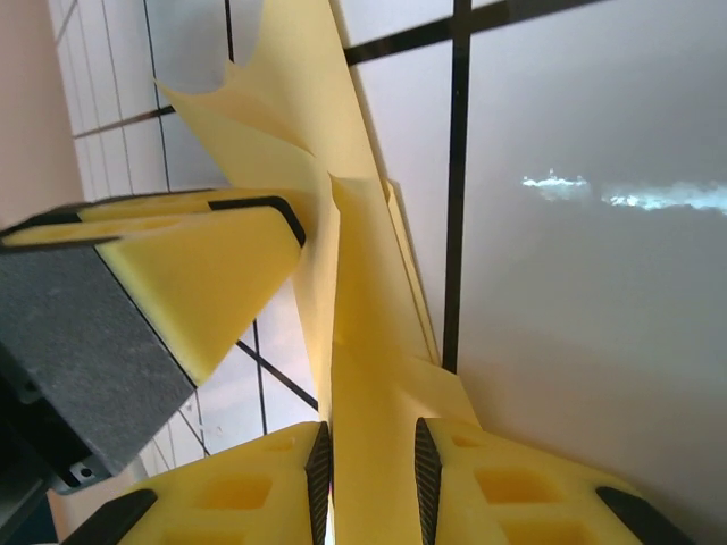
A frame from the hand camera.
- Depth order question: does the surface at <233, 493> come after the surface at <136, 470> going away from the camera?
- no
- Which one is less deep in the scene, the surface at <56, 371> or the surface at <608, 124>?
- the surface at <608, 124>
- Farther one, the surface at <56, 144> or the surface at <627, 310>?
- the surface at <56, 144>
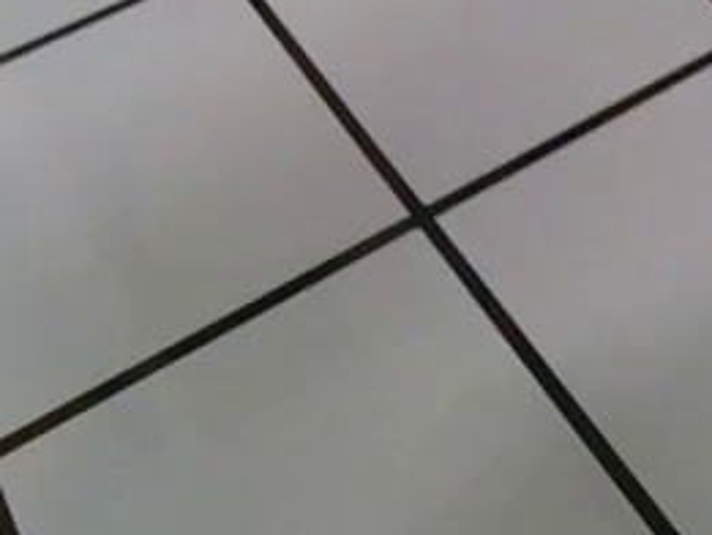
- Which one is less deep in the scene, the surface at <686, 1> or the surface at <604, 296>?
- the surface at <604, 296>
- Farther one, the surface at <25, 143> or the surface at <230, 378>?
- the surface at <25, 143>
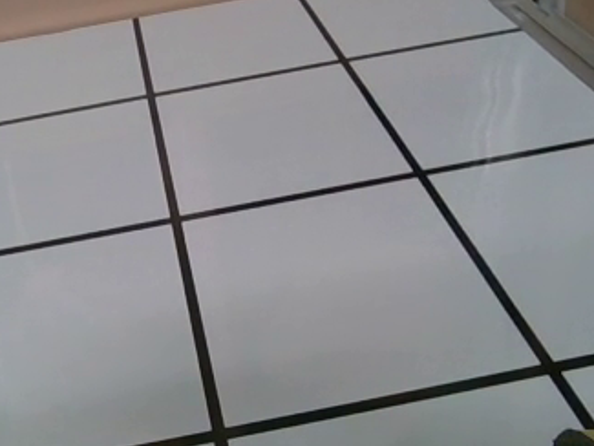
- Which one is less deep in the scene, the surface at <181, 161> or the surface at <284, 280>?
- the surface at <284, 280>
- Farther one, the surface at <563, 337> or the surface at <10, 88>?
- the surface at <10, 88>
